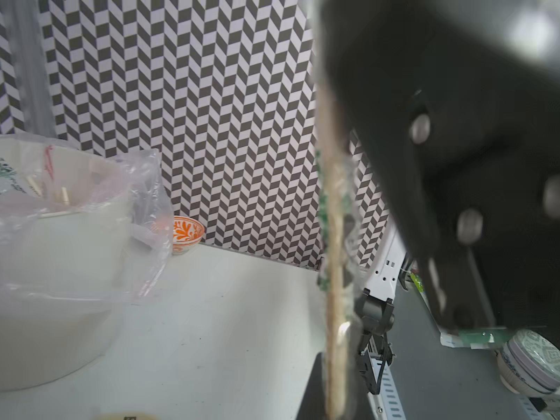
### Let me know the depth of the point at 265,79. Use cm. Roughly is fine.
56

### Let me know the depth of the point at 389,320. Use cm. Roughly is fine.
37

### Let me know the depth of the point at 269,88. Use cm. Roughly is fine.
57

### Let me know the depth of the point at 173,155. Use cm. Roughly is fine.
64

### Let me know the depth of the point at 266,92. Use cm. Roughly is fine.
57

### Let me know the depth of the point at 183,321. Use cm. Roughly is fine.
47

